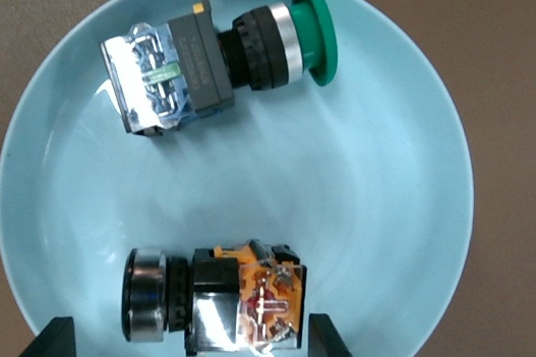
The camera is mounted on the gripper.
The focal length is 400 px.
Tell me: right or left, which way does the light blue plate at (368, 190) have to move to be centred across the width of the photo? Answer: Left.
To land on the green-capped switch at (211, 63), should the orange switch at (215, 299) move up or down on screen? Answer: Up.
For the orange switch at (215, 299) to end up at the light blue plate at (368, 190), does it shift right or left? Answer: Right.
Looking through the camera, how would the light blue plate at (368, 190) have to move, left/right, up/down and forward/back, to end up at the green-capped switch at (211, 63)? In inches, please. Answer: 2.6 inches left / 1.8 inches up / 1.4 inches back.
